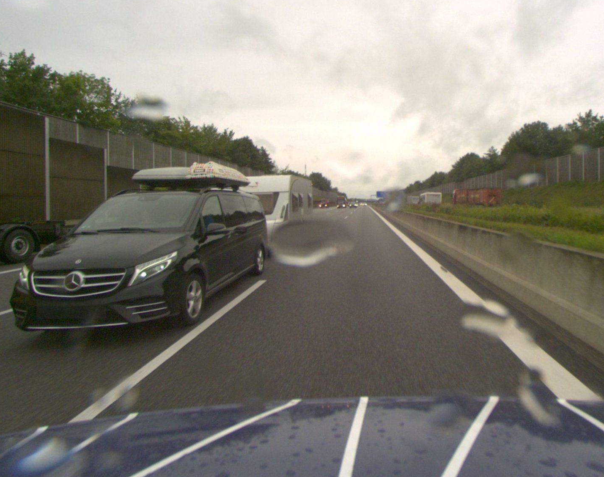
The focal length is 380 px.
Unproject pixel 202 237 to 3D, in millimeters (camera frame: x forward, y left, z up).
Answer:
(5902, 1372, 41)

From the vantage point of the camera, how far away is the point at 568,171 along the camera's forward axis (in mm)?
56757

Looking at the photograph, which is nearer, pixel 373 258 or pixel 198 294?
pixel 198 294

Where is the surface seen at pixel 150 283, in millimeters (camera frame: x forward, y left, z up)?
(4856, 1681, -496)

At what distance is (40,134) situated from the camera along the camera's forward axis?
2091 centimetres

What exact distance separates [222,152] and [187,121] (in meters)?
11.4

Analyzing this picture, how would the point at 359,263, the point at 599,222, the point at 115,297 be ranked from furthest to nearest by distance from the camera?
the point at 359,263, the point at 599,222, the point at 115,297

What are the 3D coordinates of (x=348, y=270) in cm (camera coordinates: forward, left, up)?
(923, -117, -75)

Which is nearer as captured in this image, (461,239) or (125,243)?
(125,243)

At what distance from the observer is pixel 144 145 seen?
47475mm

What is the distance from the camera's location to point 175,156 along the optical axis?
5414cm

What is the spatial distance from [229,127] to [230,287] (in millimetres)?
76648

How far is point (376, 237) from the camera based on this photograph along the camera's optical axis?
16707 mm

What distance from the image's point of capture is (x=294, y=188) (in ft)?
39.3

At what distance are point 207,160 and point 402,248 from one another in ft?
182

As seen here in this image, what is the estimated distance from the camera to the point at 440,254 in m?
10.9

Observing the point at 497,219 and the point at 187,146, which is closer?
the point at 497,219

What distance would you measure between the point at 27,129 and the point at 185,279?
19541mm

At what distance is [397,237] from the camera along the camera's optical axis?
652 inches

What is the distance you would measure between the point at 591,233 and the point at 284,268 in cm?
709

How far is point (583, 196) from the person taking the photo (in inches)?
1826

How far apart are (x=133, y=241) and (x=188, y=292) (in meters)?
1.10

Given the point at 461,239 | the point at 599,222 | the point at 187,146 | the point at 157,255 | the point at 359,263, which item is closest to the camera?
the point at 157,255
